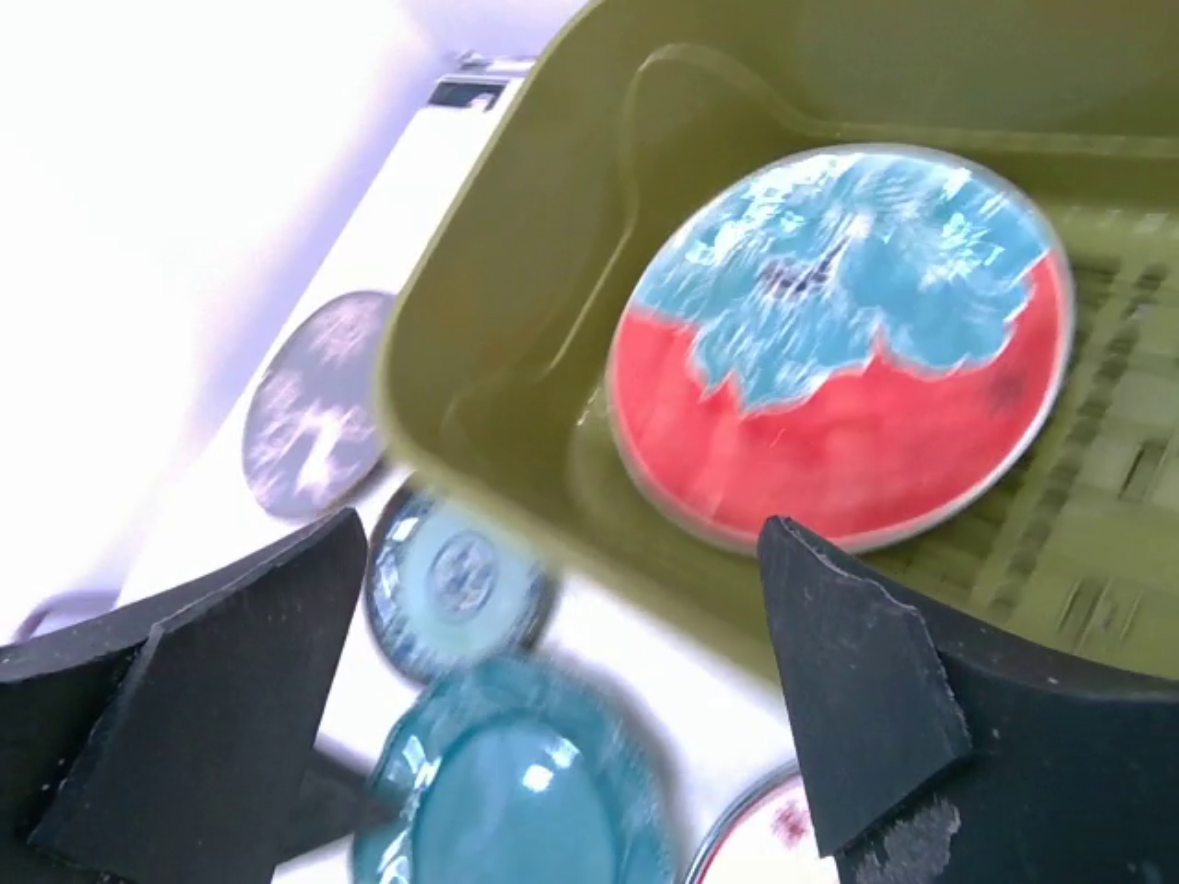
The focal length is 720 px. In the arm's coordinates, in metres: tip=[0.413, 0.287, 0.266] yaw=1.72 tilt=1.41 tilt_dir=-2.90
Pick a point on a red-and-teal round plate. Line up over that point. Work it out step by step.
Red-and-teal round plate: at (840, 350)
Where the gripper would land: (704, 620)
Offset right in the picture: about 0.034 m
Offset up in the picture: about 0.159 m
Picture right, in the arm's axes = (cos(yaw), sin(yaw)) = (cos(1.72), sin(1.72)) = (-0.149, 0.989)
Picture up, in the arm's axes = (-sin(yaw), cos(yaw)) = (-0.989, -0.149)
Move = offset right * picture right + offset up * picture up = 0.034 * (-0.149, 0.989) + 0.159 * (-0.989, -0.149) = (-0.162, 0.010) m
Target = tip + move = (0.413, 0.287) + (-0.162, 0.010) = (0.251, 0.297) m
Distance to move = sqrt((-0.162)^2 + 0.010^2) = 0.162 m
Lined up before the move (within 0.02 m)? 0.162 >= 0.02, so no
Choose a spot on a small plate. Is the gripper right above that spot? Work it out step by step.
Small plate: at (522, 781)
Where the gripper would land: (704, 620)
Offset right in the picture: about -0.181 m
Offset up in the picture: about -0.027 m
Picture right, in the arm's axes = (cos(yaw), sin(yaw)) = (cos(1.72), sin(1.72)) = (-0.149, 0.989)
Picture up, in the arm's axes = (-sin(yaw), cos(yaw)) = (-0.989, -0.149)
Move = offset right * picture right + offset up * picture up = -0.181 * (-0.149, 0.989) + (-0.027) * (-0.989, -0.149) = (0.054, -0.175) m
Target = tip + move = (0.413, 0.287) + (0.054, -0.175) = (0.467, 0.112) m
Distance to move = sqrt(0.054^2 + (-0.175)^2) = 0.183 m
Lined up (within 0.02 m)? 0.183 >= 0.02, so no
